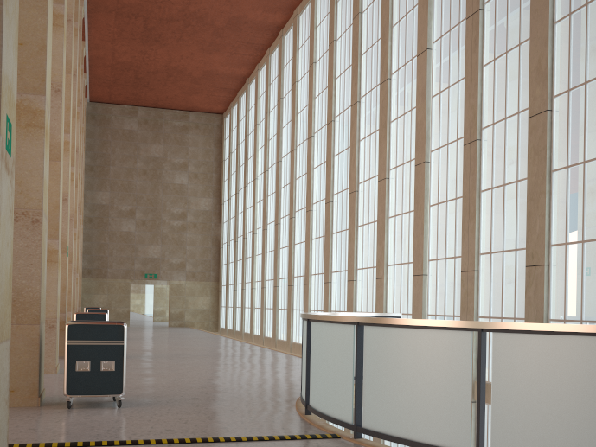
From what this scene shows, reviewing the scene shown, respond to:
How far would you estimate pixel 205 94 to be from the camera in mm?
58008

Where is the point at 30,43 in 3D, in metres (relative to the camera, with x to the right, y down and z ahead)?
(-4.78, -3.19, 14.34)

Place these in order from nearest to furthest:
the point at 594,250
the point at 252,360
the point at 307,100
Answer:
the point at 594,250 < the point at 252,360 < the point at 307,100

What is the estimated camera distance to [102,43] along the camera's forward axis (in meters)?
47.6

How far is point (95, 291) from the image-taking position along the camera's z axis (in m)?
59.8

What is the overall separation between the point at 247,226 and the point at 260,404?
37.9m

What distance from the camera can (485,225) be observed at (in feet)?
65.9

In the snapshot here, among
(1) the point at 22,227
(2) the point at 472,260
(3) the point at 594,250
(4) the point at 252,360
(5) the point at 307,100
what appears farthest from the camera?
(5) the point at 307,100

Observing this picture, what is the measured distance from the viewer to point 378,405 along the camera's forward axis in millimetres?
10226

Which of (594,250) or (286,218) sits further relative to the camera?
(286,218)

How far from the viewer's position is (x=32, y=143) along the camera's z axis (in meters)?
14.2

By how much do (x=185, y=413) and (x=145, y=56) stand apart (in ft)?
131

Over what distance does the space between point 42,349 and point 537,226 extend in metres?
11.0

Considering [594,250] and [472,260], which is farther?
[472,260]

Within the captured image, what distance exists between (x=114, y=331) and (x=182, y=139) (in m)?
50.1

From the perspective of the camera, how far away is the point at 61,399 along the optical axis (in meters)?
14.7

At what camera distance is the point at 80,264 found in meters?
53.5

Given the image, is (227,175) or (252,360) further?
(227,175)

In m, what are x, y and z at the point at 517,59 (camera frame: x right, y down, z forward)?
(5.41, -4.03, 19.09)

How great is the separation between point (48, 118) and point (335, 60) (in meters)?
20.4

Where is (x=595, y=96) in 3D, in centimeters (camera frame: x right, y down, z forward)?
(617, -263, 1593)

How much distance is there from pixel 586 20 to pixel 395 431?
1071 centimetres

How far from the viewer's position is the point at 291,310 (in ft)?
128
